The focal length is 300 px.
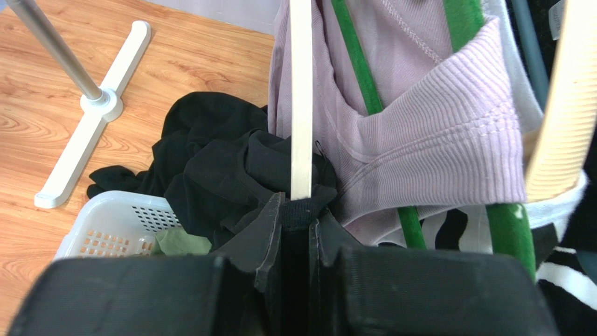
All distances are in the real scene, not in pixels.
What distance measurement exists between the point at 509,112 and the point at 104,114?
562 mm

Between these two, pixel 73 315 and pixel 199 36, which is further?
pixel 199 36

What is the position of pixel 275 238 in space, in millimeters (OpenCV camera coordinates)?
(-6, 22, 90)

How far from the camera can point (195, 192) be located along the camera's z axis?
35.7cm

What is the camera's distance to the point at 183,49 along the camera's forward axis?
0.591 metres

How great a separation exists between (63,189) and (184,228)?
238 mm

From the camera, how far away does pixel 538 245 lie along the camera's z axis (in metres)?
0.120

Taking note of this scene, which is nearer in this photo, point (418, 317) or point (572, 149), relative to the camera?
point (418, 317)

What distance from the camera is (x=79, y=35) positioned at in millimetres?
577

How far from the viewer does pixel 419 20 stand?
13.7 centimetres

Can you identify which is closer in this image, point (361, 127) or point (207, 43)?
point (361, 127)

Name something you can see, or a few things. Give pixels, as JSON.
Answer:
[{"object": "green hanger", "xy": [357, 63]}, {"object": "white hanger bar", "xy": [301, 98]}, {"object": "pale wooden hanger", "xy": [567, 105]}]

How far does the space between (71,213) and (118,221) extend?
123 mm

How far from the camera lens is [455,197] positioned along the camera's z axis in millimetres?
112

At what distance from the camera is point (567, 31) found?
0.098 meters

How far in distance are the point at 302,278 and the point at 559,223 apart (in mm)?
105

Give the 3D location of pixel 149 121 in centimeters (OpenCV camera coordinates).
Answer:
(-25.5, -8.0, 52.7)

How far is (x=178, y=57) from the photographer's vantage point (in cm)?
58.3
